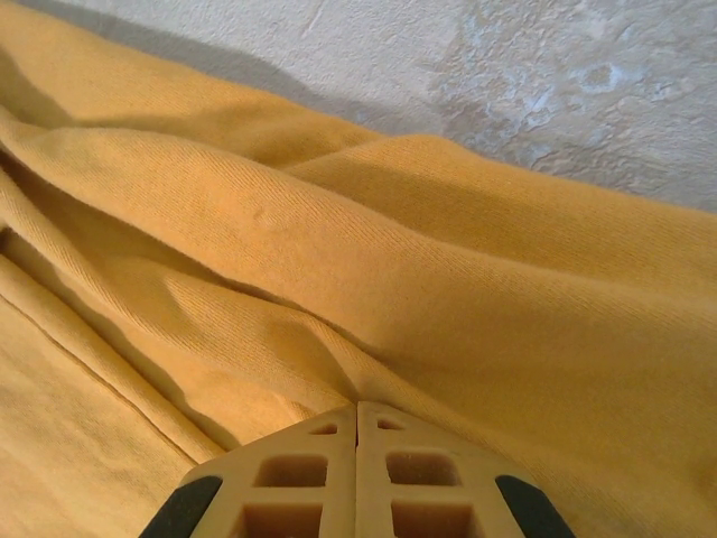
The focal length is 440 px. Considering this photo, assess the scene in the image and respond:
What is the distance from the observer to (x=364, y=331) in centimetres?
9.6

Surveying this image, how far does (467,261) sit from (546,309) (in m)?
0.02

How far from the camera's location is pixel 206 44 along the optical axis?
0.12 metres

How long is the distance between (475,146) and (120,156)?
0.09m

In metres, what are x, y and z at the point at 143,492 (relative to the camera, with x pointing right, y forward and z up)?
(-0.064, 0.133, -0.069)

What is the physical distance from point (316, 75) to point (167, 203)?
0.05 m

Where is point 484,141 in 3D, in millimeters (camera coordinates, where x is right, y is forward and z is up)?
(29, 99, 28)

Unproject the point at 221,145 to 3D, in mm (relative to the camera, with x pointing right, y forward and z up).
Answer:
(-34, 111, 31)

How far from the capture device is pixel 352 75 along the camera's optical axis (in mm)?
109

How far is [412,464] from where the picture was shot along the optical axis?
2.76 inches

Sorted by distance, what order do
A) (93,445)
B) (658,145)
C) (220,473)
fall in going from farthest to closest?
(93,445) > (658,145) > (220,473)

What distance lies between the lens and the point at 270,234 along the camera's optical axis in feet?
0.31

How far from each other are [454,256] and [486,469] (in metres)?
0.04

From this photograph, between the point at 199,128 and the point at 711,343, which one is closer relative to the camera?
the point at 711,343

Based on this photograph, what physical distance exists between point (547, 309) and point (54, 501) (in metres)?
0.18

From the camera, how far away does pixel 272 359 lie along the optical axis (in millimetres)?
100

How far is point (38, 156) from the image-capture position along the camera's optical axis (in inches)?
4.77

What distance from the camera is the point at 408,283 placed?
8.7 cm

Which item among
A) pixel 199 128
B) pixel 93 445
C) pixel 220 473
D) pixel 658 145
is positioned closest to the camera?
pixel 220 473

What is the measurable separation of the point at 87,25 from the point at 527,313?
157 millimetres

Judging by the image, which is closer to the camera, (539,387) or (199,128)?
(539,387)

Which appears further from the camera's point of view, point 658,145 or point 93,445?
point 93,445

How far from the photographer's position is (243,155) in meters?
0.11
